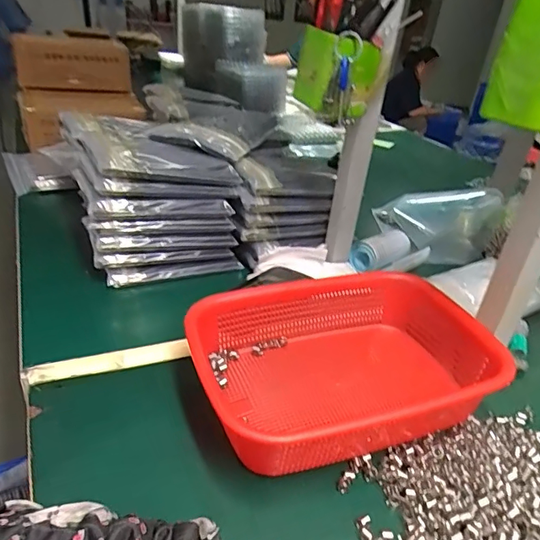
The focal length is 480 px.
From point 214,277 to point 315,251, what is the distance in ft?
0.516

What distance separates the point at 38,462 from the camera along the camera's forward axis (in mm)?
393

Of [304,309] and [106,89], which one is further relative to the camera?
[106,89]

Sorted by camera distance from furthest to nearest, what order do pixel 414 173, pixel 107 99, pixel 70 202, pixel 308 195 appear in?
pixel 414 173 → pixel 107 99 → pixel 70 202 → pixel 308 195

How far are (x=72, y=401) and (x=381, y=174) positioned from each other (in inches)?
49.07

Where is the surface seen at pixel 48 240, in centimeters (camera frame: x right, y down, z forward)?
(-42.4, -5.3, 93.4)

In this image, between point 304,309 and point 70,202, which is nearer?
point 304,309

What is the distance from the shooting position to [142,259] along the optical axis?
66.3cm

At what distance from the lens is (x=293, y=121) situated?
5.880ft

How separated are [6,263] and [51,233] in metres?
0.987

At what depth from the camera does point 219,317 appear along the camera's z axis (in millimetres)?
505

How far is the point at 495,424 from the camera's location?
0.460 m

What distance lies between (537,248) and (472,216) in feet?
1.454

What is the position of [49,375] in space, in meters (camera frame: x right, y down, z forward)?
(-0.224, 0.108, 0.482)

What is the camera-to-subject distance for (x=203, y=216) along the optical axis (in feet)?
2.223

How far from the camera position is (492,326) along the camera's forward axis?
1.567ft

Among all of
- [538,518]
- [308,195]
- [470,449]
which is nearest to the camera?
[538,518]

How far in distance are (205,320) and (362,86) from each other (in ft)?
1.102

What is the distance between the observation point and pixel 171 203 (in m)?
0.654

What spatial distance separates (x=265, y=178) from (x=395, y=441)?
15.84 inches

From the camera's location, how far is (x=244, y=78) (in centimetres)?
182.8

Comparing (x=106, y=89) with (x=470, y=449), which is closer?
(x=470, y=449)

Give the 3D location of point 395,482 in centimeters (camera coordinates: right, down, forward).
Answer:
(10.7, 18.2, 38.9)
